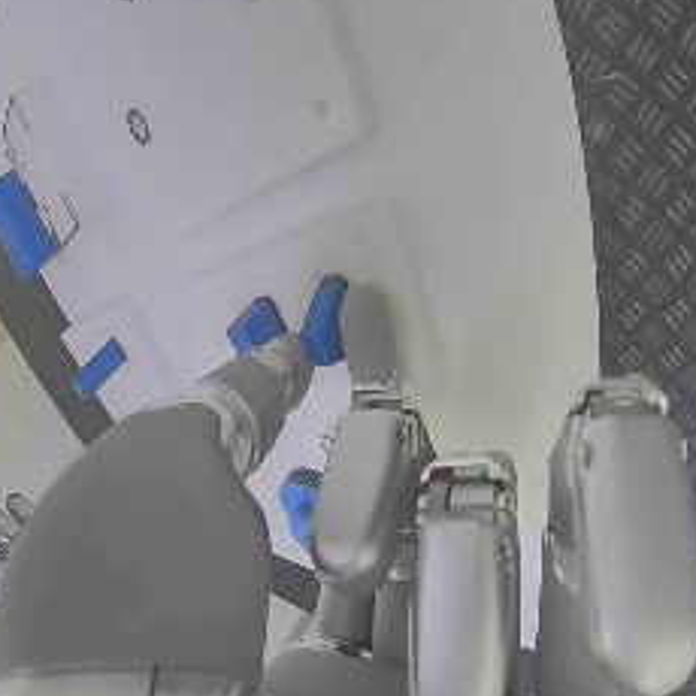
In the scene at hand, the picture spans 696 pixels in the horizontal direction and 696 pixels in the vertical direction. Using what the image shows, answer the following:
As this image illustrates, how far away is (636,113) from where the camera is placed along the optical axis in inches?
3.25

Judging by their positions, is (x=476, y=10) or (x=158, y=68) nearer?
(x=476, y=10)

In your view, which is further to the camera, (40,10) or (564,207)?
(40,10)

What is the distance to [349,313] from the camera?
131 mm

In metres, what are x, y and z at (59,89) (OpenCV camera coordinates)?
(-0.138, -0.108, 0.161)

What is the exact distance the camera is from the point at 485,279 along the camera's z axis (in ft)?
0.380

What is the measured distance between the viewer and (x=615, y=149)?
0.090m

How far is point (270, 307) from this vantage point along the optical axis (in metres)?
0.153

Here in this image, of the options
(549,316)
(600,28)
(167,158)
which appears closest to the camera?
(600,28)

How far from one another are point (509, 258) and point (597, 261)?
0.087ft

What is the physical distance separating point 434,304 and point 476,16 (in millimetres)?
66

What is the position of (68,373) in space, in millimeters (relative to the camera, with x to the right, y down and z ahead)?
(-316, 15, 400)

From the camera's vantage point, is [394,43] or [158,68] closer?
[394,43]

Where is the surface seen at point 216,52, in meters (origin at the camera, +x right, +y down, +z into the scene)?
(-0.038, -0.074, 0.113)

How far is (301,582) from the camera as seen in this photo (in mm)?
307

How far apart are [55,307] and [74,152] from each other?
19.6cm

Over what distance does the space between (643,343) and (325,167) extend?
4.06 inches

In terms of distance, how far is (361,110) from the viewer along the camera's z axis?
0.106 meters

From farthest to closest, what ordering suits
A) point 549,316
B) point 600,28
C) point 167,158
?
point 167,158, point 549,316, point 600,28

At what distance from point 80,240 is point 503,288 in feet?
0.804

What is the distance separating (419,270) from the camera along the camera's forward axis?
123 millimetres

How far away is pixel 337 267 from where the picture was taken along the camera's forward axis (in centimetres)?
13.4

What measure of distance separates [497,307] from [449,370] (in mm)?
27
